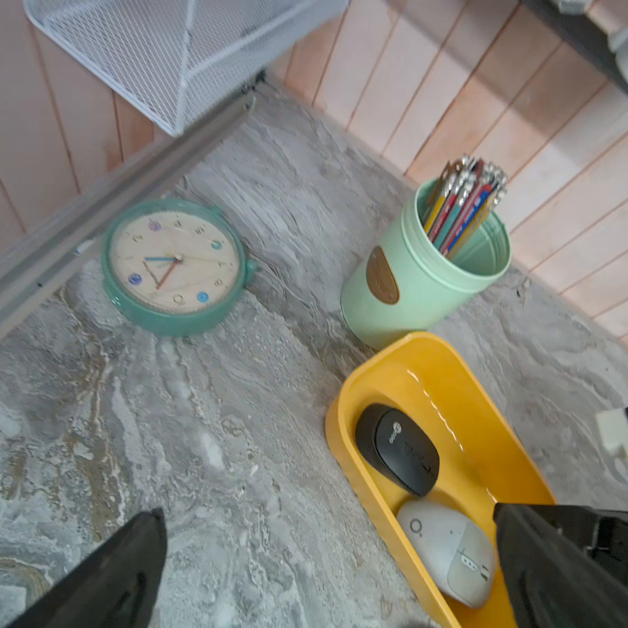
Q: how far forward along the gripper's axis is the white mouse located at [450, 541] relative to the finger tips
Round it.
A: ~13 cm
Q: depth from camera for the shallow mustard-yellow plastic storage box located at [418, 378]
Round it.
A: ~41 cm
Q: To aim at the white mouse located at [450, 541], where should the TCP go, across and up or down? Round it.
A: 11 cm right; 22 cm down
